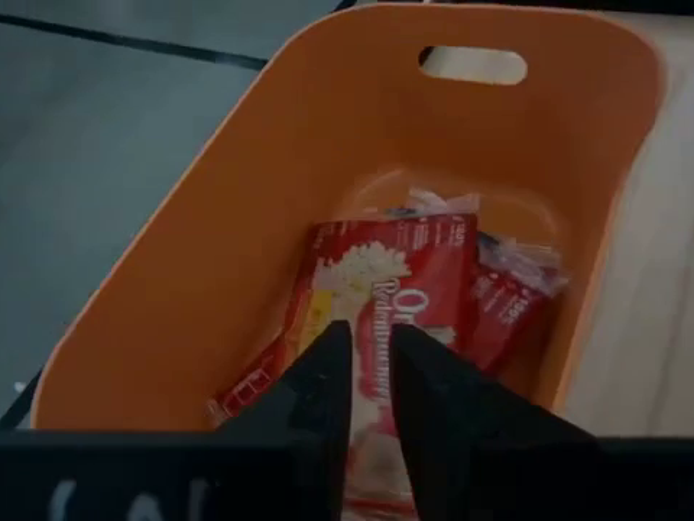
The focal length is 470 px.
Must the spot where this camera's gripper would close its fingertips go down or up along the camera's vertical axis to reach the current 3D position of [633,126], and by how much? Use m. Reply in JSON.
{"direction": "up", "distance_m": 0.079}

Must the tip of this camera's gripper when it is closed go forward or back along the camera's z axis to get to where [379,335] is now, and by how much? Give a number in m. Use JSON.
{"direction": "forward", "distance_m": 0.121}

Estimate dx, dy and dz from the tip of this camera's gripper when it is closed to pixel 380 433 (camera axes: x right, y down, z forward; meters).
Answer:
(0.007, 0.054, 0.091)

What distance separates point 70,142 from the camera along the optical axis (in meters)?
2.00

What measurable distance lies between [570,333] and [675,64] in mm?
274

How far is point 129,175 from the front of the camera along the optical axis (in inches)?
70.43

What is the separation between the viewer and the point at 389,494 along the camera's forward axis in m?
0.19

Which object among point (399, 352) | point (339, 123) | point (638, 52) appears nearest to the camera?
point (399, 352)

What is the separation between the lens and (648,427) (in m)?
0.23

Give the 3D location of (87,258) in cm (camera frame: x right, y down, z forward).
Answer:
(-90.5, -0.7, 159.9)

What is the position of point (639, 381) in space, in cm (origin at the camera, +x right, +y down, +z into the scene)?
(14.9, 6.2, 24.0)

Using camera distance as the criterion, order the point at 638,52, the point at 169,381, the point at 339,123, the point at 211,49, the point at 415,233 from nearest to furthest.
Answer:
the point at 638,52 → the point at 169,381 → the point at 415,233 → the point at 339,123 → the point at 211,49

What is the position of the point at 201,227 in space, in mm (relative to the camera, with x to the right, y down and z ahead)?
(-74, -16, 236)

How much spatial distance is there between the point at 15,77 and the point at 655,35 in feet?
9.79

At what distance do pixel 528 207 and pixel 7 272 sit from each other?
190.4cm

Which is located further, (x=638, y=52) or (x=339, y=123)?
(x=339, y=123)

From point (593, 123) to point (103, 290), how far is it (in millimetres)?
244

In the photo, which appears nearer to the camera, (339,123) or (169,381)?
(169,381)

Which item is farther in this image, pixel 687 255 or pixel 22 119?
pixel 22 119

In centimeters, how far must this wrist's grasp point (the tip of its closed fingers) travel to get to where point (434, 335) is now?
12.2

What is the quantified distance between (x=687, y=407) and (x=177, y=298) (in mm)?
255

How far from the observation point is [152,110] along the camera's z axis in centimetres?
198.8

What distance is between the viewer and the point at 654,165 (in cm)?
30.5

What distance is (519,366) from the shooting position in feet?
0.79

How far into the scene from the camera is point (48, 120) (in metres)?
2.12

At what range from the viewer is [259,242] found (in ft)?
0.89

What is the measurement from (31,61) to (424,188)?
2.97 meters
